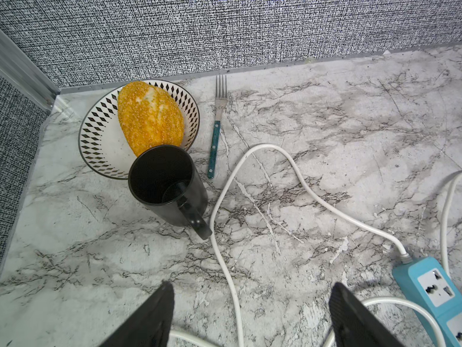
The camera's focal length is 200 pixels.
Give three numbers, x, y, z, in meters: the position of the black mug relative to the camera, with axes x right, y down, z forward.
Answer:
(-0.130, 0.007, 0.314)
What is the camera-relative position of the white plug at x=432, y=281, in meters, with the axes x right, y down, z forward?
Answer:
(0.237, 0.121, 0.252)
